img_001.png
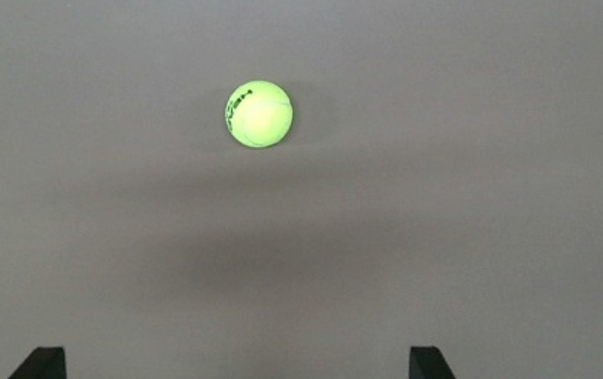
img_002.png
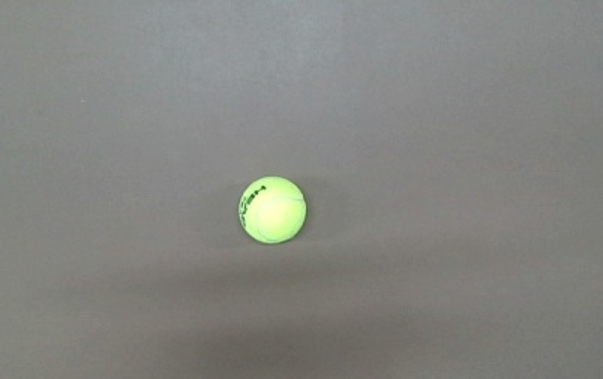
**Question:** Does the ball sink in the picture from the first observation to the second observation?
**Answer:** yes

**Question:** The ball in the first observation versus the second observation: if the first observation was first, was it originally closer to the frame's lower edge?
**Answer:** no

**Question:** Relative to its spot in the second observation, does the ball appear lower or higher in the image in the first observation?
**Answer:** higher

